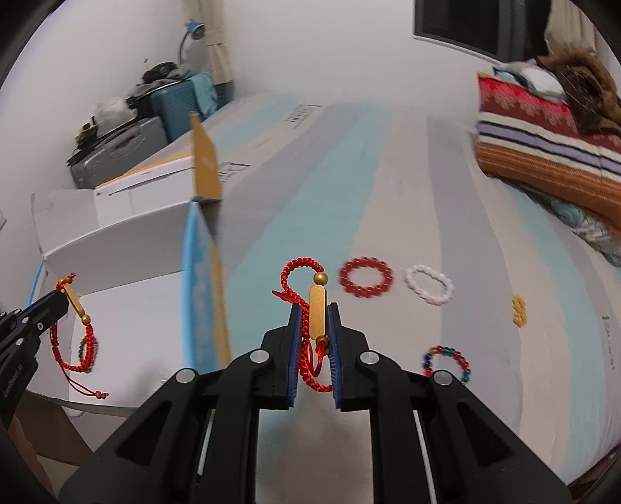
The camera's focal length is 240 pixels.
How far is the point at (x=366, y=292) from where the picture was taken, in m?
about 0.313 meters
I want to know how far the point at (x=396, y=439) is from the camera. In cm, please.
about 4.4 centimeters
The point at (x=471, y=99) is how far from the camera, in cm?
about 76.8 centimeters
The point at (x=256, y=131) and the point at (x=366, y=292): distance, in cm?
about 76.5 centimeters
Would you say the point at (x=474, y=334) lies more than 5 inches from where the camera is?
yes
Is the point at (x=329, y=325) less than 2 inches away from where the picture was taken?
no
